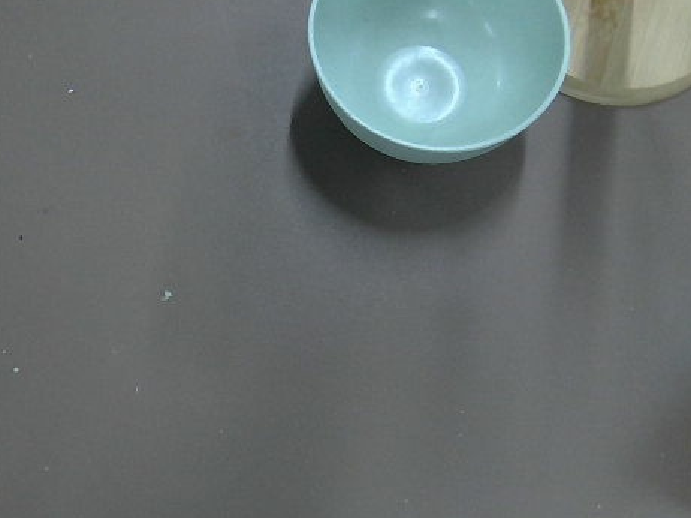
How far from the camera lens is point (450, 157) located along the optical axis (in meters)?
0.351

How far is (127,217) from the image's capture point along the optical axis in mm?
379

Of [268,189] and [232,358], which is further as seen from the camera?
[268,189]

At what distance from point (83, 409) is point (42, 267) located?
0.082 metres

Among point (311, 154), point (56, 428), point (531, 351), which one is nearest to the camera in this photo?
point (56, 428)

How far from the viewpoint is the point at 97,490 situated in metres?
0.339

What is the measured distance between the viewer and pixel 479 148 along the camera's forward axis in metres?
0.341

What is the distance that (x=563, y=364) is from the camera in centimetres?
37.1

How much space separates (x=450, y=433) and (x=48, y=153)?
27.0 centimetres

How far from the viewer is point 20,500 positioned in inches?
13.18

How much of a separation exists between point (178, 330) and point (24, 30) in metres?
0.206

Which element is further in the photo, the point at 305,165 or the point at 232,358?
the point at 305,165

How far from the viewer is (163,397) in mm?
354

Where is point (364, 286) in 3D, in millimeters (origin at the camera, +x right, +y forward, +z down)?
(10, 376, 15)

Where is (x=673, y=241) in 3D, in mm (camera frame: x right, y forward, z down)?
(180, 394, -9)

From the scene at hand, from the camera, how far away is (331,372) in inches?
14.26

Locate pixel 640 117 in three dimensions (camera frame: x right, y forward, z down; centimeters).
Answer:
(17.0, 41.4, -8.1)

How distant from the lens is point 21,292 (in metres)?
0.364

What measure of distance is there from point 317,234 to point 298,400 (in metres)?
0.092

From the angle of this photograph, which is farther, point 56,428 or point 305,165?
point 305,165

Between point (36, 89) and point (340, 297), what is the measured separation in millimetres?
215

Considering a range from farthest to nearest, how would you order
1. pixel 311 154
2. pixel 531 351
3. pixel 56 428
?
pixel 311 154
pixel 531 351
pixel 56 428

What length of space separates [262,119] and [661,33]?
0.775 feet
